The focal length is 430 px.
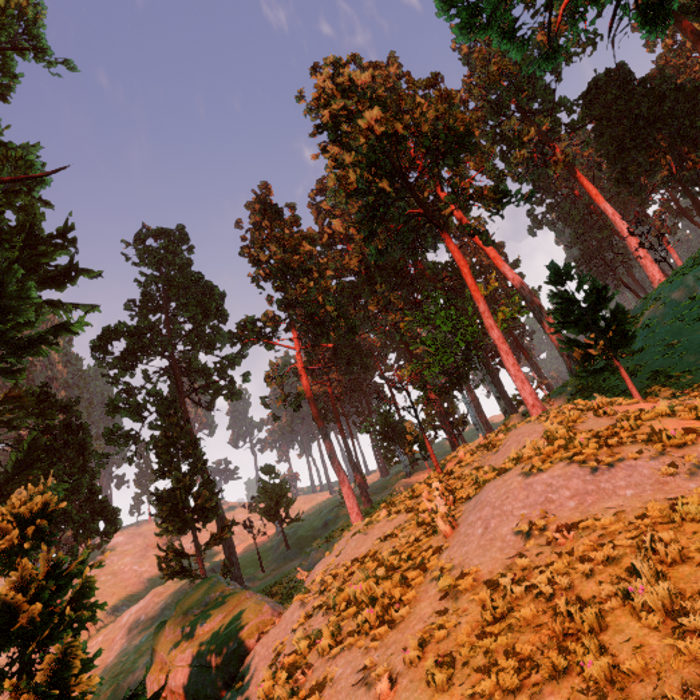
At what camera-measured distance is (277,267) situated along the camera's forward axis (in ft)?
117

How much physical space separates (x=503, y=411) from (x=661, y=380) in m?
13.2

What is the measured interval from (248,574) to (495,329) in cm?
3850

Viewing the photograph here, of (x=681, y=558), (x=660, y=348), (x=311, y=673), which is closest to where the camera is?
(x=681, y=558)

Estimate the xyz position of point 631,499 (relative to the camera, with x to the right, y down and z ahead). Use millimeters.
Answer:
(4602, 2416, 6938)

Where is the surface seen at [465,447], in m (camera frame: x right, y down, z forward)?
(6.95, 5.72, 25.67)

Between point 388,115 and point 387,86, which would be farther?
point 387,86

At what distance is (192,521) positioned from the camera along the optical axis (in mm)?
29683

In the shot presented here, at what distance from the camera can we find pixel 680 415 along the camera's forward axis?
9.53 meters

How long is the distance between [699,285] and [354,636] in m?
22.9

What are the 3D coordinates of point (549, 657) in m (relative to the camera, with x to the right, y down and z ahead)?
(2.30, 3.50, 5.04)

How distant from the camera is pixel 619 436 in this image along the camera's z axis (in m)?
8.68

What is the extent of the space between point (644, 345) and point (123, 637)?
2032 inches

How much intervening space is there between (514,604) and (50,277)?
34461 mm

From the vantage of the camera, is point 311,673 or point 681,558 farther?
point 311,673

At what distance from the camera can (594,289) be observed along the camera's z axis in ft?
51.1

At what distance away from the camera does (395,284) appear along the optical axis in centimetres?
4627

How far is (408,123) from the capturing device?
62.4 ft

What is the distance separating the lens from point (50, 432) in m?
36.2

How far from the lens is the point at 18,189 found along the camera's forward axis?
1134 inches

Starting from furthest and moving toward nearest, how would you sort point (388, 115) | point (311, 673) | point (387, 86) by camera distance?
point (387, 86) → point (388, 115) → point (311, 673)

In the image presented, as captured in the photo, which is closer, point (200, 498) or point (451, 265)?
point (200, 498)

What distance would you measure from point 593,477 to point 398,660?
4.54m
